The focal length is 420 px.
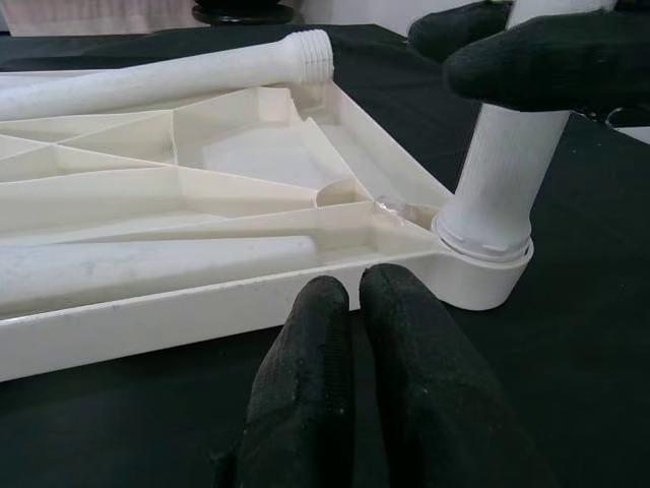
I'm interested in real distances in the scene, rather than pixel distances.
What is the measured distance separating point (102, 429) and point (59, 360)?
36 millimetres

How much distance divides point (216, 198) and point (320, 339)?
0.681 ft

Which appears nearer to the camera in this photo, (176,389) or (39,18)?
(176,389)

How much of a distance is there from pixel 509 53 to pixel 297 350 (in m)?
0.115

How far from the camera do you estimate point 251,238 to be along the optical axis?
21.2 cm

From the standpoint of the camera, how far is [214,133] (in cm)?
36.5

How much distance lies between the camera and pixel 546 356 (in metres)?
0.199

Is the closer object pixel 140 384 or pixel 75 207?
pixel 140 384

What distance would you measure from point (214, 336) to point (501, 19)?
0.615 feet

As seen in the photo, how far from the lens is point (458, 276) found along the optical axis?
0.685 feet

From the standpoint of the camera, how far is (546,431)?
0.171 meters

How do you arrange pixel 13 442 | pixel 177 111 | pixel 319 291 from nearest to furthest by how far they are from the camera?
pixel 319 291 → pixel 13 442 → pixel 177 111

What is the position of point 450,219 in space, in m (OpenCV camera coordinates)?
(0.060, -0.013, 0.209)

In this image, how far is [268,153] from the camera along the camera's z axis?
341 mm

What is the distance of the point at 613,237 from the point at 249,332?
247mm

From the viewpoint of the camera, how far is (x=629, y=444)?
16.8cm

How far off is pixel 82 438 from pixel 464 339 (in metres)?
0.165

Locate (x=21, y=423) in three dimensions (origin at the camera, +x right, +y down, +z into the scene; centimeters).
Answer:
(-12.5, 7.2, 16.7)

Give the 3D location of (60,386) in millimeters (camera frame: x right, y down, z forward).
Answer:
(-118, 61, 179)

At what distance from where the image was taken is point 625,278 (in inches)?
9.61

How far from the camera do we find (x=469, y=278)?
20.7 centimetres

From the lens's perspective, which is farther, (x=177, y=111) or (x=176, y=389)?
(x=177, y=111)

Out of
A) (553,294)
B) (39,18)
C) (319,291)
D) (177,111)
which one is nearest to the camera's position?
(319,291)
